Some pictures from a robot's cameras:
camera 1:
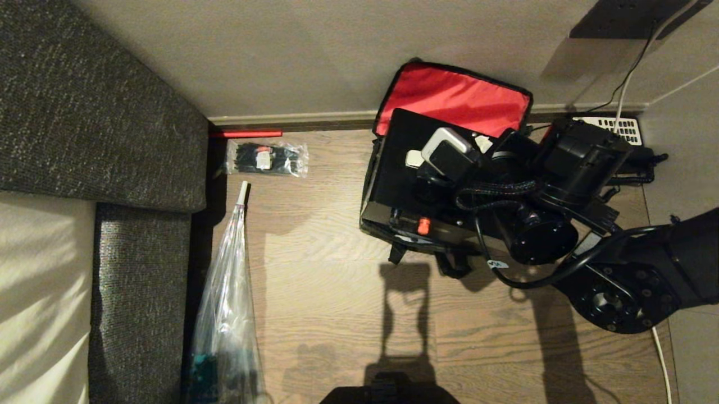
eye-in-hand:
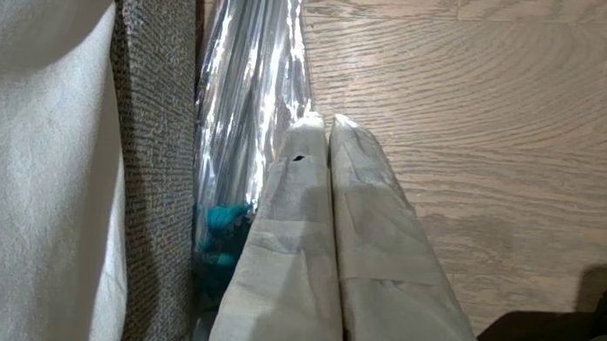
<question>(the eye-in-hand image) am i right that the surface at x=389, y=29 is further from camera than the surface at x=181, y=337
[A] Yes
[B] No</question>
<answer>[A] Yes</answer>
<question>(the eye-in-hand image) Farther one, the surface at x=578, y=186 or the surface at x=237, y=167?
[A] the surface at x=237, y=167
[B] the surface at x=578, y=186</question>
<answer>[B] the surface at x=578, y=186</answer>
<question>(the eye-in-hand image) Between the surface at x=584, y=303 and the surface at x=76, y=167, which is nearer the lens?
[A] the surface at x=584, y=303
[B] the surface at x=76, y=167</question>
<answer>[B] the surface at x=76, y=167</answer>
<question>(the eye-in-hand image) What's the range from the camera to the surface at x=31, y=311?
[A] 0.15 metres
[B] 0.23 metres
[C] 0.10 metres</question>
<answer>[A] 0.15 metres</answer>
